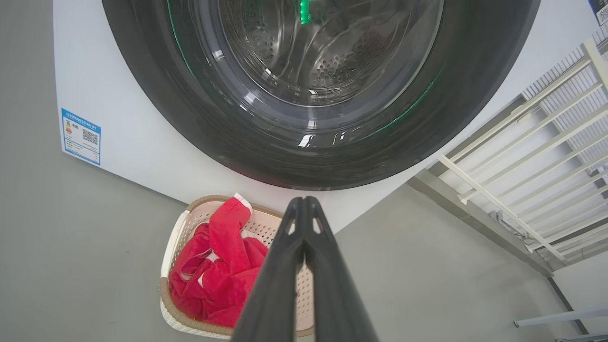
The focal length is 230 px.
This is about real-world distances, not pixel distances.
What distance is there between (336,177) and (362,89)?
0.501ft

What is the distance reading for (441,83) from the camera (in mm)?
311

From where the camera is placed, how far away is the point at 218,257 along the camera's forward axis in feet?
1.467

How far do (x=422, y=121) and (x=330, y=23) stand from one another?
0.197 m

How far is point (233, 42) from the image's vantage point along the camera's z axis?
1.134ft

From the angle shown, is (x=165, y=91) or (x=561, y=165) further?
(x=561, y=165)

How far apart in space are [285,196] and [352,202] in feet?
0.496

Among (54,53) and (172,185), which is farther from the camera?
(172,185)

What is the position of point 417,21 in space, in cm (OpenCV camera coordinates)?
(14.3, -20.9, 28.8)

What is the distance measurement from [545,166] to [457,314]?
1.289 m

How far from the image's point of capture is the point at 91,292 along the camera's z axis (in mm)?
376

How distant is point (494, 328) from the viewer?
1071mm

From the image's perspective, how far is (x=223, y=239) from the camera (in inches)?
16.61

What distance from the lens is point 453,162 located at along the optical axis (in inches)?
63.98

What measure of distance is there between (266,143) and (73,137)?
1.307 feet

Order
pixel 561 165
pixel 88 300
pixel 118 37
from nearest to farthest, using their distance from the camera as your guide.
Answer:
pixel 118 37 < pixel 88 300 < pixel 561 165

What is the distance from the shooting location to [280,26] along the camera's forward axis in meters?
0.342

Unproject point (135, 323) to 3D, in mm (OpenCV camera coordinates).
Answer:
(-295, 242, 385)

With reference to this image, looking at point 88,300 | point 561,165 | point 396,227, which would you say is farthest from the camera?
point 561,165

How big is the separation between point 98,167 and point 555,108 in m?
2.076

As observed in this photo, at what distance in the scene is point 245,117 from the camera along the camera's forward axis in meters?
0.367

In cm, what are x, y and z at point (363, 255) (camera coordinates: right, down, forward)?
(21.6, 26.7, 86.2)

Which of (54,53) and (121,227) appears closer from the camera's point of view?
(54,53)
